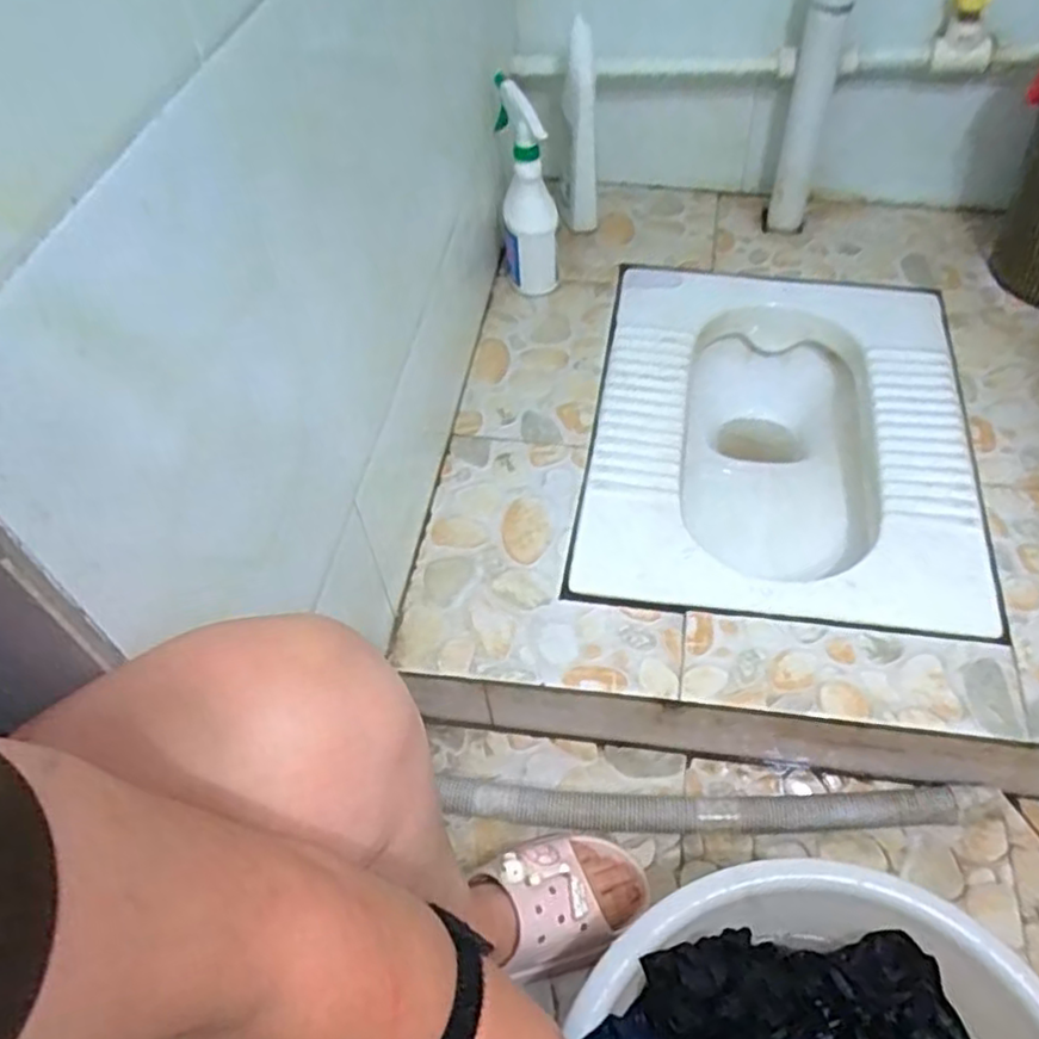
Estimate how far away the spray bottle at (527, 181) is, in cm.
96.5
